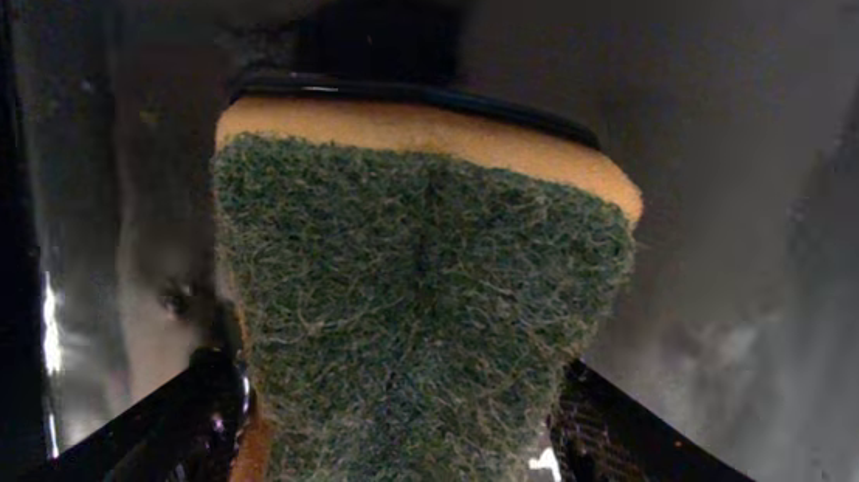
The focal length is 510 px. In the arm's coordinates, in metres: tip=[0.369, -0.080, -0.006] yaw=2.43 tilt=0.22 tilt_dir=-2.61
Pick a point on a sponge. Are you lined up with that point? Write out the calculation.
Sponge: at (419, 329)
Where the gripper would land: (386, 381)
Error right in the image ≈ 0.004 m
Error up in the image ≈ 0.018 m
Image right, in the arm's axes = (cos(yaw), sin(yaw)) = (cos(2.43), sin(2.43)) = (-0.757, 0.653)
Image up, in the arm's axes = (-sin(yaw), cos(yaw)) = (-0.653, -0.757)
Move = error right × image right + error up × image up = 0.004 × (-0.757, 0.653) + 0.018 × (-0.653, -0.757) = (-0.015, -0.011) m
New position = tip + move = (0.369, -0.080) + (-0.015, -0.011) = (0.354, -0.091) m
Length of the move = √((-0.015)² + (-0.011)²) = 0.019 m
Lined up (within 0.02 m)? 0.019 < 0.02, so yes
